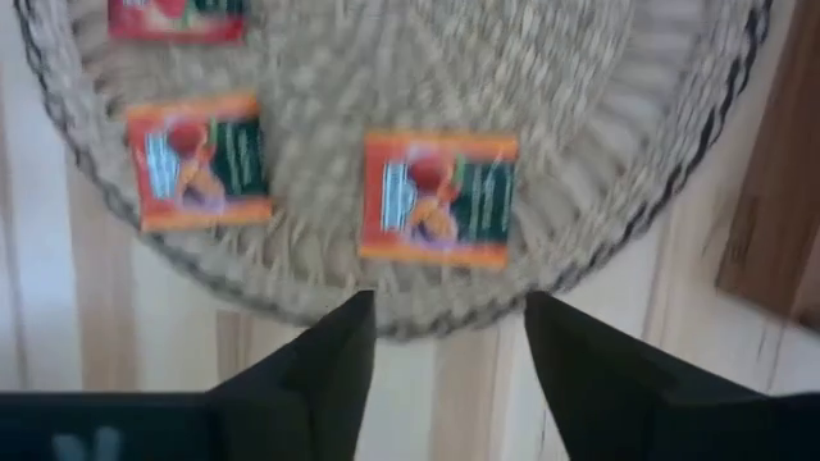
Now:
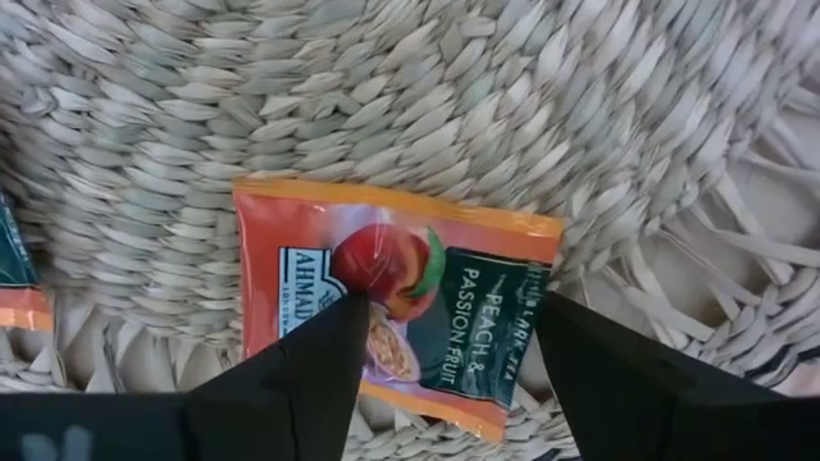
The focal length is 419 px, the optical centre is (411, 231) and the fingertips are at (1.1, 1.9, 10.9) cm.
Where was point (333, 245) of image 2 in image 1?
[408, 165]
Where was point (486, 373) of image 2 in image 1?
[492, 229]
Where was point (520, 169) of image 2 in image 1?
[494, 122]
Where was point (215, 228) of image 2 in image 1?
[350, 165]
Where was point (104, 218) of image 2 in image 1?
[298, 165]
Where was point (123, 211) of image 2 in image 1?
[307, 160]
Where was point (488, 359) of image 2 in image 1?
[491, 217]
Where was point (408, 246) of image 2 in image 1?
[445, 163]
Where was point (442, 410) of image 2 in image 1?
[467, 256]
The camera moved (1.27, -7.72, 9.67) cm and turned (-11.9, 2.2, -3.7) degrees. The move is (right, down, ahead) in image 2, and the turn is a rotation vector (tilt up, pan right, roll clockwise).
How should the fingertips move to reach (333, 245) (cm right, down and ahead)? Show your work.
Match in image 1: (408, 165)
Lens distortion: small
Corrected for the turn = (408, 165) rotated by (11.9, -2.2, 3.7) degrees = (399, 71)
Disparity in y = 71 - 245 = -174 px
Pixels from centre = 71 - 231 = -160 px
Depth = (focal length · move down - pixels from centre · move ahead) / disparity = (419 · (-7.72) - (-160) · 9.67) / (-174) = (-3234.68 - (-1547.2)) / (-174) = -1687.48 / (-174) = 9.7 cm
Right of the camera = (x - centre x) · depth / focal length = (333 - 411) · 9.7 / 419 = -1.8 cm
Down from the camera = (y - centre y) · depth / focal length = (245 - 231) · 9.7 / 419 = 0.3 cm
From the fingertips = (right, down, depth) - fingertips = (-1.8, 0.3, 9.7) - (1.1, 1.9, 10.9) = (-2.9, -1.6, -1.2) cm
Would the fingertips close on that exact spot? no
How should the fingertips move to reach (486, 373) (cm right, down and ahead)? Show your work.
Match in image 1: (492, 229)
Lens distortion: small
Corrected for the turn = (492, 229) rotated by (11.9, -2.2, 3.7) degrees = (480, 146)
Disparity in y = 146 - 373 = -227 px
Pixels from centre = 146 - 231 = -85 px
Depth = (focal length · move down - pixels from centre · move ahead) / disparity = (419 · (-7.72) - (-85) · 9.67) / (-227) = (-3234.68 - (-821.95)) / (-227) = -2412.73 / (-227) = 10.6 cm
Right of the camera = (x - centre x) · depth / focal length = (486 - 411) · 10.6 / 419 = 1.9 cm
Down from the camera = (y - centre y) · depth / focal length = (373 - 231) · 10.6 / 419 = 3.6 cm
From the fingertips = (right, down, depth) - fingertips = (1.9, 3.6, 10.6) - (1.1, 1.9, 10.9) = (0.8, 1.7, -0.3) cm
Would the fingertips close on that exact spot? maybe
